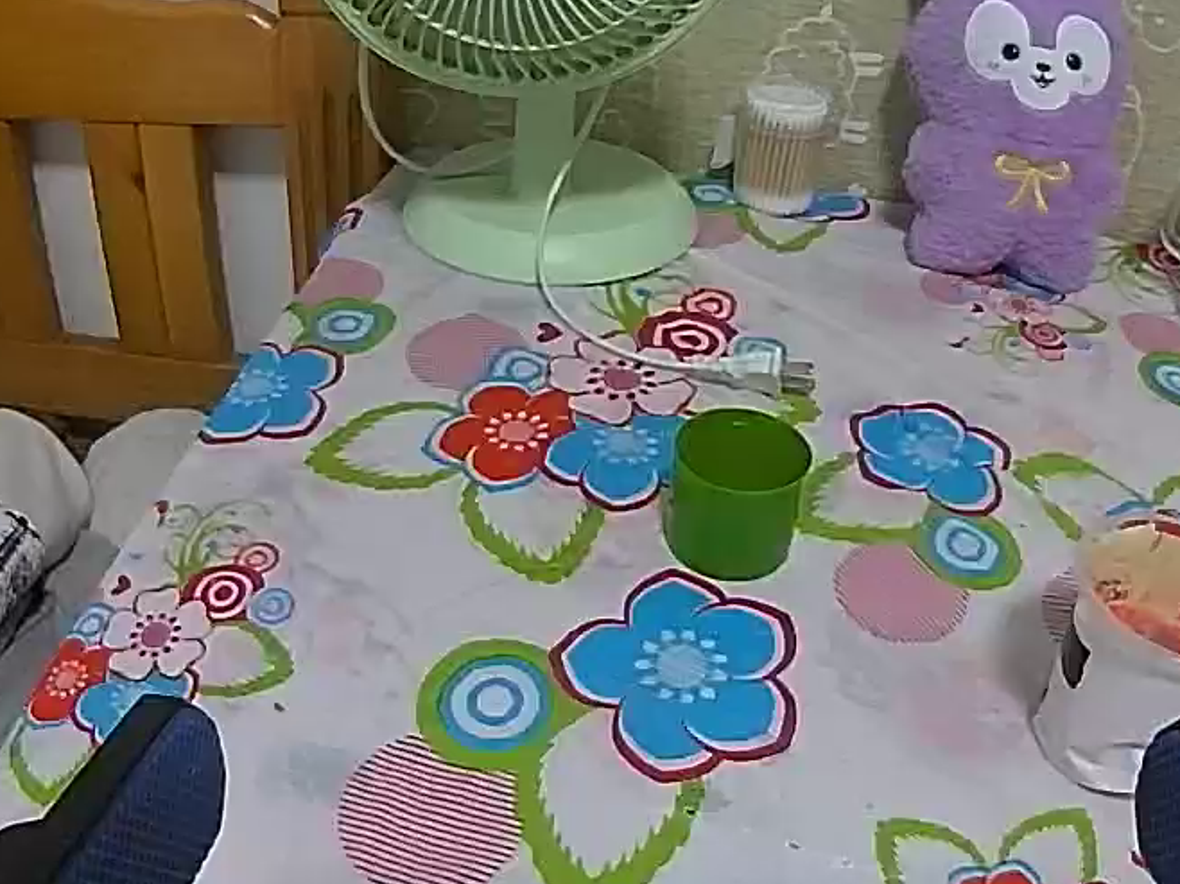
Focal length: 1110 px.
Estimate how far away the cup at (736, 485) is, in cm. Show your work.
Physical span ≈ 6.7 cm
Endpoints: (717, 580), (752, 411)
Span in the image = √((752 − 717)² + (580 − 411)²) = 173 px
Depth = focal length × physical span ÷ span in the image = 1110 × 6.7 ÷ 173 = 43.0 cm
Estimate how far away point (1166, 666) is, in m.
0.303
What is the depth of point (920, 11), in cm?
62.8
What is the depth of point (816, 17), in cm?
67.3
